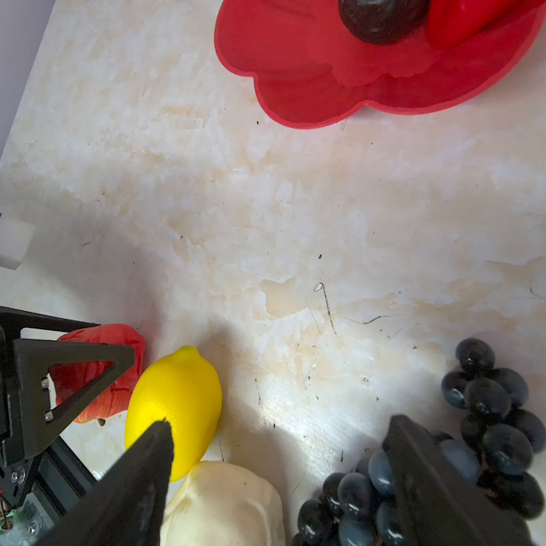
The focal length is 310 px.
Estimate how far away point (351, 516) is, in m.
0.146
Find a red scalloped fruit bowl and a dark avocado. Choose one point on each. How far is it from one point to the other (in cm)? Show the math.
Red scalloped fruit bowl: at (322, 74), depth ≈ 24.3 cm
Dark avocado: at (380, 21), depth ≈ 19.7 cm
Difference across the image ≈ 3.1 cm
Depth difference = 24.3 - 19.7 = 4.6 cm
Total distance = sqrt(difference across the image^2 + depth difference^2) = sqrt(3.1^2 + 4.6^2) = 5.5 cm
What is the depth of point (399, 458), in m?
0.094
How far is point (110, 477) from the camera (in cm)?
7.1
